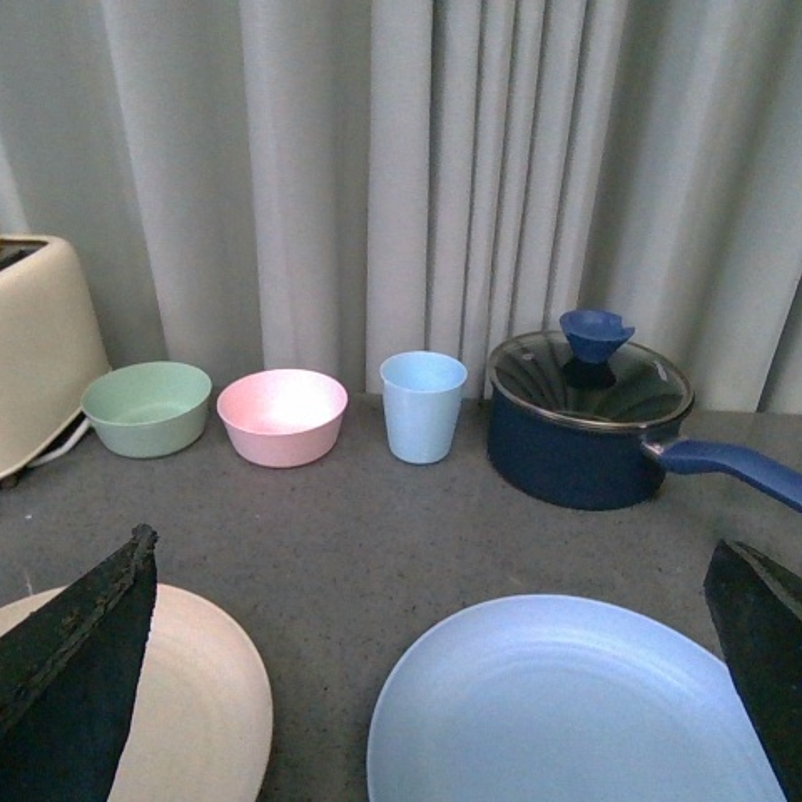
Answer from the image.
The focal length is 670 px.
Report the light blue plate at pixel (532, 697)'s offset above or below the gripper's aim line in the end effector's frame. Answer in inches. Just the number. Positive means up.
-10.6
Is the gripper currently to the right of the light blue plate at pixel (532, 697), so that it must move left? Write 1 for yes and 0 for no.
0
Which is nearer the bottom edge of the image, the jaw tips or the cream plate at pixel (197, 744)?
the cream plate at pixel (197, 744)
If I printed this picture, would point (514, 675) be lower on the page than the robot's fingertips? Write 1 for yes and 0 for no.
1
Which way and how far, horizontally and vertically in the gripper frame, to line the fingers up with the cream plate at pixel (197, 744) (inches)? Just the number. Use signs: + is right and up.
[-4.0, -10.3]
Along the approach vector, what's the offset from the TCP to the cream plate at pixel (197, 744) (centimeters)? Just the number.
14.0
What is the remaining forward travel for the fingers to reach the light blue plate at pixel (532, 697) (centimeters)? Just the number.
17.5
